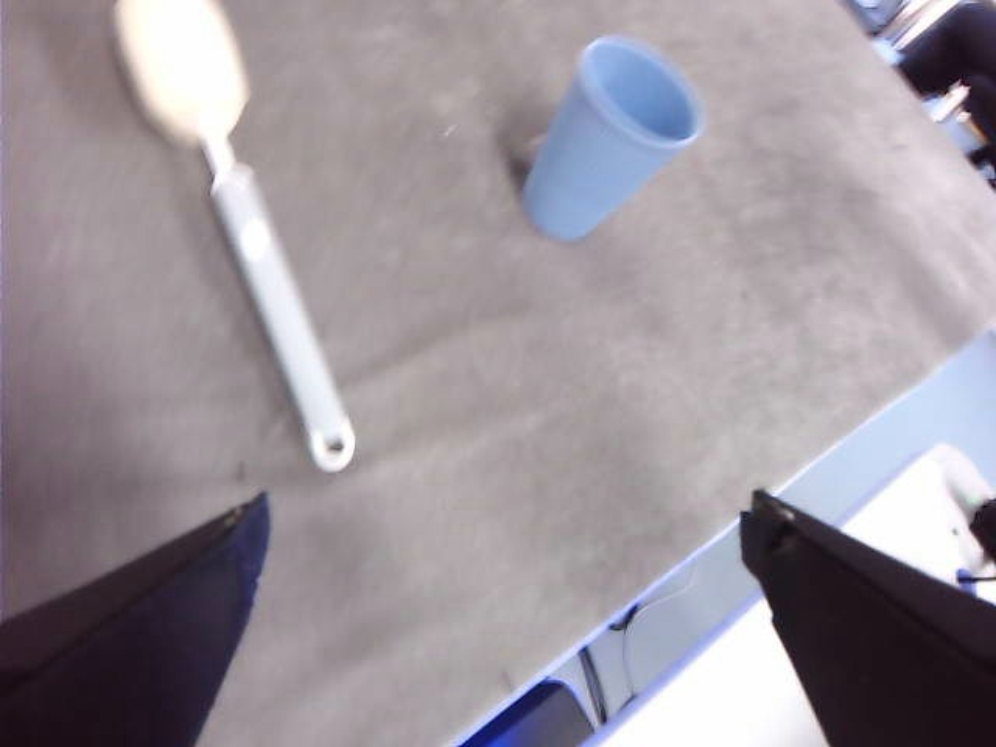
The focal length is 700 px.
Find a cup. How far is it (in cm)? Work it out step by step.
Location: (603, 164)
Endpoints: (522, 197), (671, 65)
Size in the image = sqrt((671 - 522)^2 + (197 - 65)^2) = 199 px
Actual size ≈ 12.0 cm
Depth = focal length * actual size / size in the image = 700 * 12.0 / 199 = 42.2 cm
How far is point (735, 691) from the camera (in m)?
0.066
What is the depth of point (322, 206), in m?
0.410
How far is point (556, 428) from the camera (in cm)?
41.0
